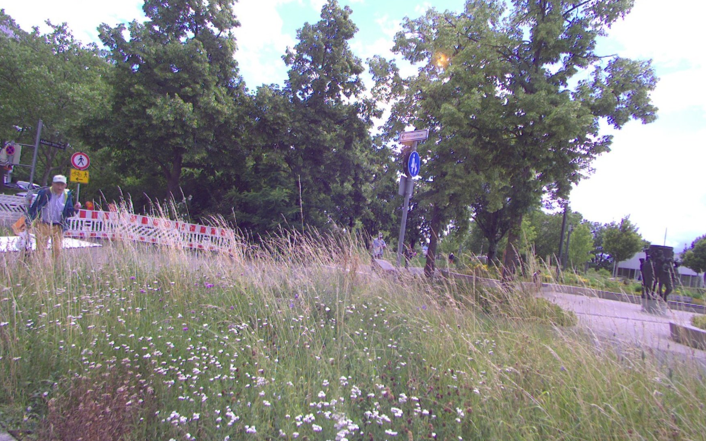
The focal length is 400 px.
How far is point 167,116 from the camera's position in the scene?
47.4 feet

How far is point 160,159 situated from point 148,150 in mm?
2534

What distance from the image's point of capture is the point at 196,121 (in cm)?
1522

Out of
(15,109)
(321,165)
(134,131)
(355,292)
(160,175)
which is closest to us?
(355,292)

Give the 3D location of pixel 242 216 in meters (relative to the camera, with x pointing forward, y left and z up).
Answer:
(16.34, 4.52, 0.17)

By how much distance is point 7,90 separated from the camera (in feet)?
105

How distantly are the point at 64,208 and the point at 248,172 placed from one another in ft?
35.8

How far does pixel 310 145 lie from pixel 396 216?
29.0 m

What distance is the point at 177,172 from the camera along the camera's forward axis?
60.6 feet

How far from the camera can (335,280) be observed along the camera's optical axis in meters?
4.98

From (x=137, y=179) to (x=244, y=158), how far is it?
739cm

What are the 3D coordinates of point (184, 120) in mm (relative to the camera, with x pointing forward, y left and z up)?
(15117, 6331, 3603)

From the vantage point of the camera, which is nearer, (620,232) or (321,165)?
(321,165)

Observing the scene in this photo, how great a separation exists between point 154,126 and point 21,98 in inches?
812

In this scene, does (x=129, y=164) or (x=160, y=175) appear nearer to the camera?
(x=129, y=164)

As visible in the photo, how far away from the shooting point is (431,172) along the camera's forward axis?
39.1ft

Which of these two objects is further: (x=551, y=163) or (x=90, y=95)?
(x=90, y=95)

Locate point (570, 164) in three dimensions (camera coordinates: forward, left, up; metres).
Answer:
(12.98, -6.95, 1.73)

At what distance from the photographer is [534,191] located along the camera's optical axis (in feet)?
39.1

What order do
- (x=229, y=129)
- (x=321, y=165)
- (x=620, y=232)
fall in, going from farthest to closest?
(x=620, y=232), (x=321, y=165), (x=229, y=129)

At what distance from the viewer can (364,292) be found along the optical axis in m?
5.15

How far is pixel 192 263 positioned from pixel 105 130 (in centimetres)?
1390

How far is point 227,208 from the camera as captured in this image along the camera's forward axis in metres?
16.9
